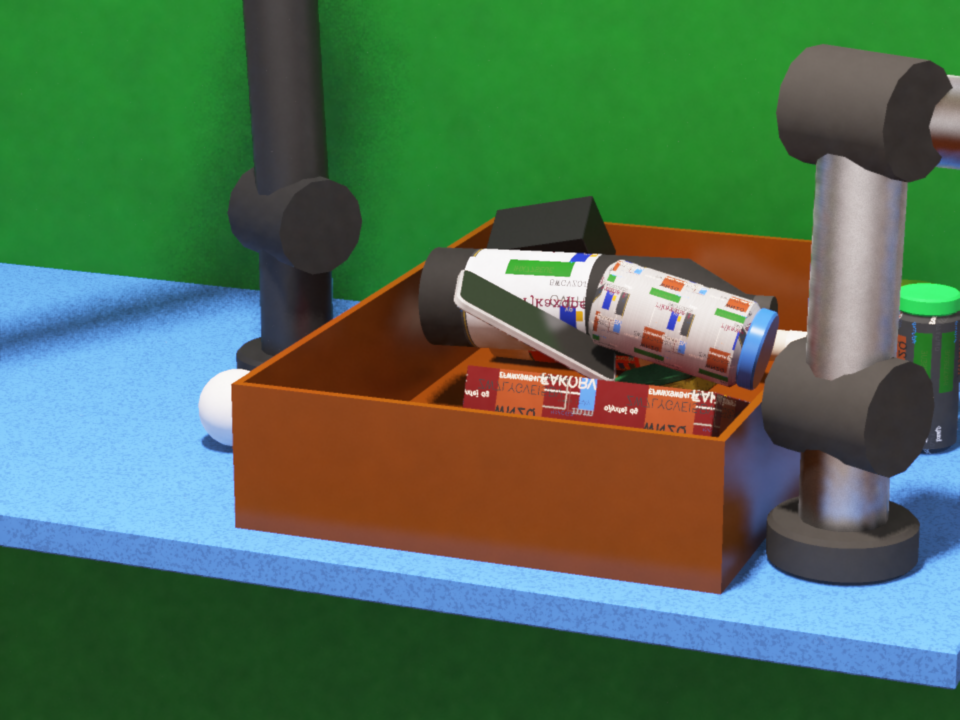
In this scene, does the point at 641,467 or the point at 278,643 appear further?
the point at 278,643

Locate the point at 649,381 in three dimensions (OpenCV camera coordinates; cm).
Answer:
(14.3, 1.8, 223.3)

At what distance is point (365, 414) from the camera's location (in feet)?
6.66

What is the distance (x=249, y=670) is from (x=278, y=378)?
85.8 cm

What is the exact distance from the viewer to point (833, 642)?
189.2cm

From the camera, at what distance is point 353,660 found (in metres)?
2.86

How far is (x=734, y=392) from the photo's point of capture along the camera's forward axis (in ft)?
7.96

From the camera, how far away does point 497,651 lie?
279.3cm

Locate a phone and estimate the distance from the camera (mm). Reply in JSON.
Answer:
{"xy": [533, 327], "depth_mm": 2199}

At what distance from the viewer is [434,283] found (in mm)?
2330

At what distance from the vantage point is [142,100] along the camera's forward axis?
277.1 cm

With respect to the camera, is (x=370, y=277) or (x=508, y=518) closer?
(x=508, y=518)

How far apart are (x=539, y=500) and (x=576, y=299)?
0.33m

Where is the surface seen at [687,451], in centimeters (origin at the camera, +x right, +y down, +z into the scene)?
(15.2, 6.7, 194.0)

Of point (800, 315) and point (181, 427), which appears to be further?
point (800, 315)

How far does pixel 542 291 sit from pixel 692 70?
36.0 centimetres

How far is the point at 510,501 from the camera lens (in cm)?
200.4

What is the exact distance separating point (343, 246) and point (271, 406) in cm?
37.2
